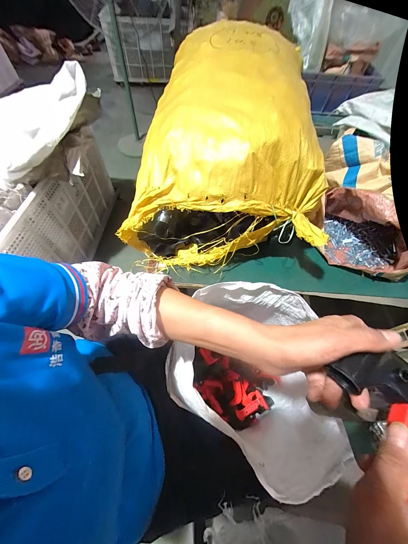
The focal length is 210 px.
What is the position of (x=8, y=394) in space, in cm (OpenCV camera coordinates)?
(-15.3, 9.5, 16.6)

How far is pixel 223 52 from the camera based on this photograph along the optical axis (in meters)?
0.30

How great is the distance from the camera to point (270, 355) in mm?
201

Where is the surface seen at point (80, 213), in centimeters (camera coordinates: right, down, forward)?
(-55.2, -26.1, 94.9)

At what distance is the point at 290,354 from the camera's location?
0.19 m

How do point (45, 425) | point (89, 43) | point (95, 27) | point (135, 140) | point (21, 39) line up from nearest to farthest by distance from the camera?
point (45, 425) → point (95, 27) → point (89, 43) → point (21, 39) → point (135, 140)

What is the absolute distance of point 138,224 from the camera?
16.64 inches

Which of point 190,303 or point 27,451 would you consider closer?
point 27,451

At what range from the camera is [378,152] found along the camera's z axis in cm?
42.2

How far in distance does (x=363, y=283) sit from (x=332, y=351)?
0.39 metres

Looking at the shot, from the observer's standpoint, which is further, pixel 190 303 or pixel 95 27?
pixel 95 27

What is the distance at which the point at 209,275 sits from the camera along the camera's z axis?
0.49 m

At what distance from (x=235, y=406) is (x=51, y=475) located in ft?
1.80

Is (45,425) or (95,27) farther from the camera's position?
(95,27)

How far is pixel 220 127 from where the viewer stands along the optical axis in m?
0.35

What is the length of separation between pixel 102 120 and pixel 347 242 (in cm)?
119.3

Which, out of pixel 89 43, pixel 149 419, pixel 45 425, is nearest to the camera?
pixel 45 425

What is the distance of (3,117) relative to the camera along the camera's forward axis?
65.0 cm

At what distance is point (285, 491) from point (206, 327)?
299 millimetres

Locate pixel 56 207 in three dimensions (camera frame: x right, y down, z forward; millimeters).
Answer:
(-550, -239, 795)

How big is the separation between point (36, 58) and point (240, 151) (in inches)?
35.12

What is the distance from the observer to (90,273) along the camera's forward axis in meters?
0.26
